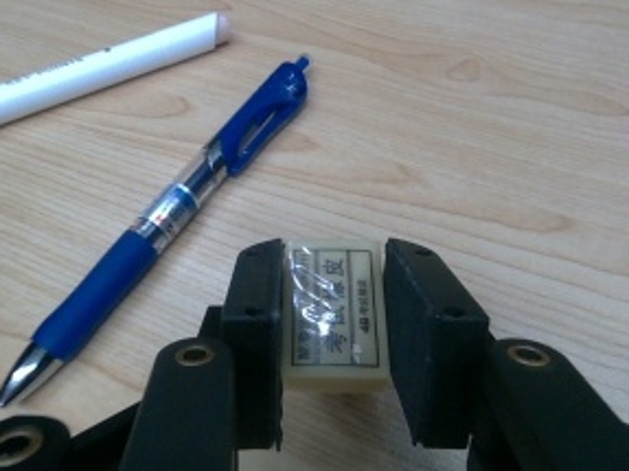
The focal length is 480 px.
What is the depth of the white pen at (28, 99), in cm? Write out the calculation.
True size ≈ 1.3 cm
Endpoints: (22, 78), (33, 113)
Size in pixels = sqrt((33 - 22)^2 + (113 - 78)^2) = 37 px
Distance from the camera = focal length * true size / size in pixels = 480 * 1.3 / 37 = 16.9 cm
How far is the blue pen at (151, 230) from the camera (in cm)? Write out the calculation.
True size ≈ 1.0 cm
Endpoints: (139, 219), (167, 244)
Size in pixels = sqrt((167 - 139)^2 + (244 - 219)^2) = 38 px
Distance from the camera = focal length * true size / size in pixels = 480 * 1.0 / 38 = 12.6 cm
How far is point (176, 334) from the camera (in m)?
0.13
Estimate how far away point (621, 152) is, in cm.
15.6
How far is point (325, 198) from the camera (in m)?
0.15
